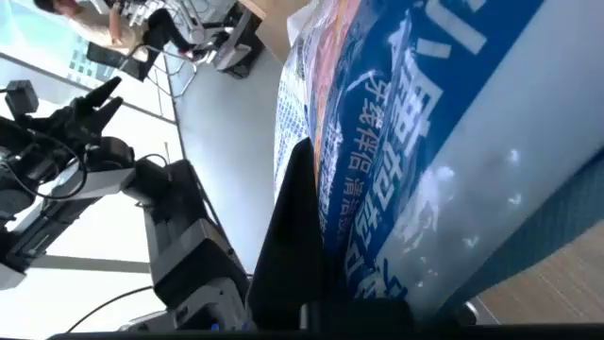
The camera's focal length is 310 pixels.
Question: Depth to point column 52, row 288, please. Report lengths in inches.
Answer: 65.8

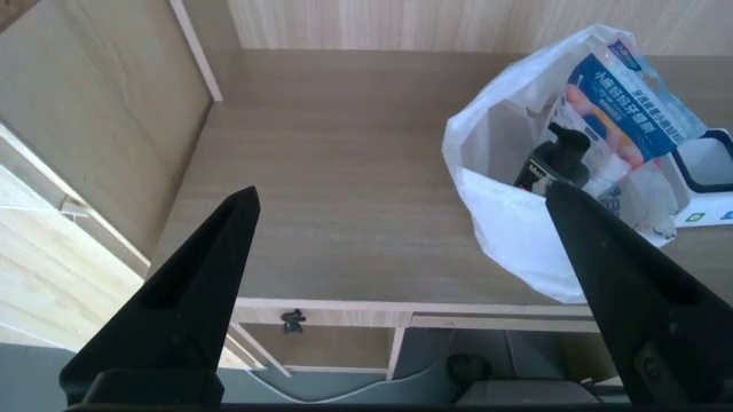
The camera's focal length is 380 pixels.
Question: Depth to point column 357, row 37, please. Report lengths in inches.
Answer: 25.6

